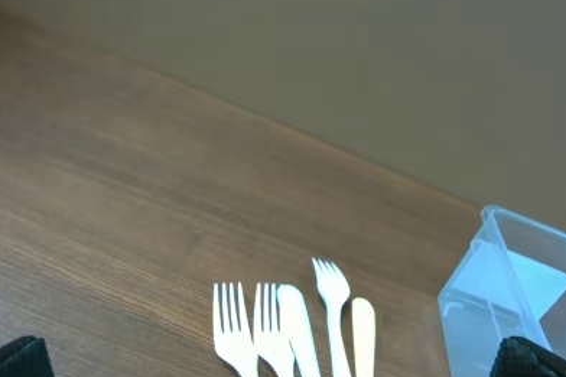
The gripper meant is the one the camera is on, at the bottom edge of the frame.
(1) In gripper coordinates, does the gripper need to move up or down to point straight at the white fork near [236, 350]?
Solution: Go down.
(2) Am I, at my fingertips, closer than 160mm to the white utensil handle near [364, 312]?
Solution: no
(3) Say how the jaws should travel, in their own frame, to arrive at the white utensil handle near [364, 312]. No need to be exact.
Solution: It's 69mm right, 175mm down and 219mm forward.
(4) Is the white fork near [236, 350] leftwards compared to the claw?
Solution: yes
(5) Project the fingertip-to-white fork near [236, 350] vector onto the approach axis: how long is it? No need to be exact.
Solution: 157mm along the approach axis.
